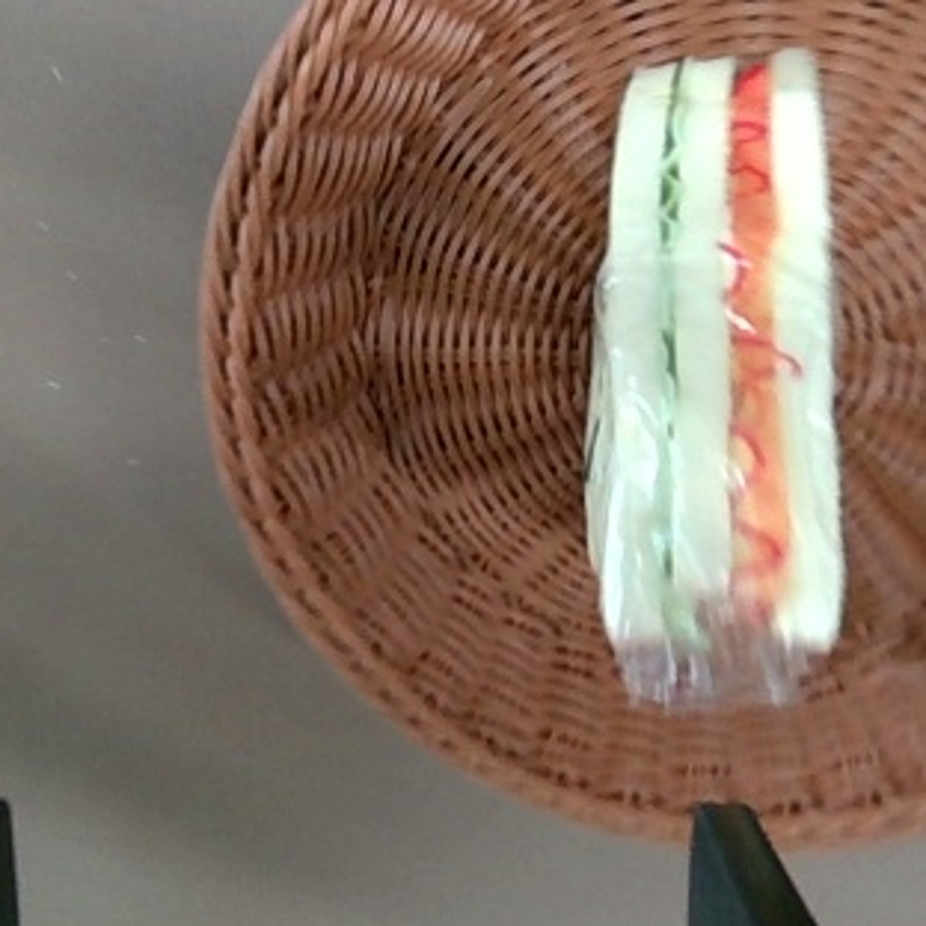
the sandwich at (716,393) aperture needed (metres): 0.054
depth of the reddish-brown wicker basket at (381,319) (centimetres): 34.9
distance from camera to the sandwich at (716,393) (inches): 10.0
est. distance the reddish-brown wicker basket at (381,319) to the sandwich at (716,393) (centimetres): 12.6
